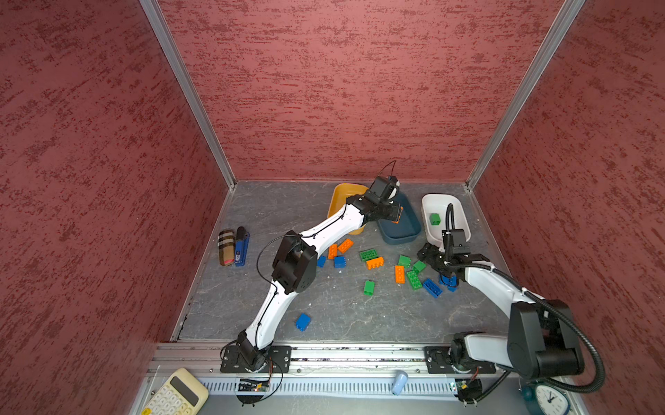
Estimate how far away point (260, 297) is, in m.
0.877
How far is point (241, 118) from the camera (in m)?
1.007
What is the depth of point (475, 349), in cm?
62.1
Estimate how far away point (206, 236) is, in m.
1.056
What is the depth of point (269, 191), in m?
1.206
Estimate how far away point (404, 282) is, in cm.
91.3
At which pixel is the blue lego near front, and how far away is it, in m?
(302, 321), 0.831 m
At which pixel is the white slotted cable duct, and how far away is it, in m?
(446, 385), 0.717 m
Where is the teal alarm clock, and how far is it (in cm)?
(541, 394), 67.2 cm
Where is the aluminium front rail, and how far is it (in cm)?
(309, 361), 76.5 cm
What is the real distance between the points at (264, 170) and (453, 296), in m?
0.976
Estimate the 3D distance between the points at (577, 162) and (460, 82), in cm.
44.0
